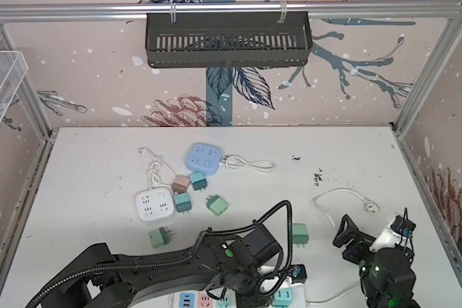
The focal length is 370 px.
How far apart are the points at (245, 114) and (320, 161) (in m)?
0.288
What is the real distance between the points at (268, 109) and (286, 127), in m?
0.096
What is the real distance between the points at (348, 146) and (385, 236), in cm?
50.0
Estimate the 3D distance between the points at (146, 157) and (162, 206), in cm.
20.3
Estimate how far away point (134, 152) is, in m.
1.183
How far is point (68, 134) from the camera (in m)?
1.238
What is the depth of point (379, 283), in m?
0.663
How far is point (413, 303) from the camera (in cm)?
66.9
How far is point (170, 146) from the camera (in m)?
1.193
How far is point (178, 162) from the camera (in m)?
1.138
